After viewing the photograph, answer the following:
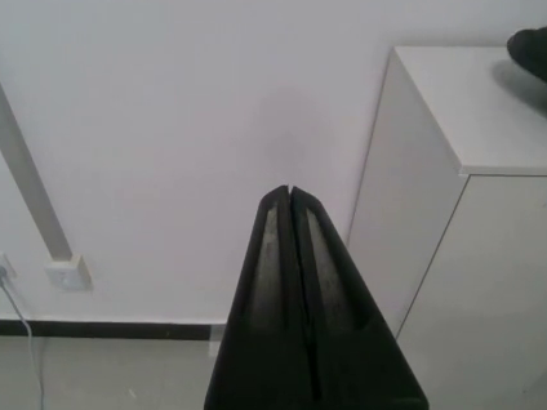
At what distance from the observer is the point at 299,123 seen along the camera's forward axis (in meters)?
0.63

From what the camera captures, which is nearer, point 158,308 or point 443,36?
point 443,36

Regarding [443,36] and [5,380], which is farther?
[5,380]

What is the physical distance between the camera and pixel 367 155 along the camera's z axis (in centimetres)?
66.9

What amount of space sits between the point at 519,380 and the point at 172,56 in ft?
2.24

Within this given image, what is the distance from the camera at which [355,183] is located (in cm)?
71.1

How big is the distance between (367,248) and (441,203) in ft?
0.91

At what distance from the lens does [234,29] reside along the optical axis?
536mm

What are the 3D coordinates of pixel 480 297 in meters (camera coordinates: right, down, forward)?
(0.226, 0.101, 0.472)

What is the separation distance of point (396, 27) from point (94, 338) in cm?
93.3

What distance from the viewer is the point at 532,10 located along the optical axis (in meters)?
0.54

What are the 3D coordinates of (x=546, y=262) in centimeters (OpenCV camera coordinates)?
(27.2, 5.8, 43.3)

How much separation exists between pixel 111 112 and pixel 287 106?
0.828ft

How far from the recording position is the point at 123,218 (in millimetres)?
750

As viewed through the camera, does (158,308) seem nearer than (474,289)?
No

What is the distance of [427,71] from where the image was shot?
485 millimetres

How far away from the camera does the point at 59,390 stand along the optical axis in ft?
3.02
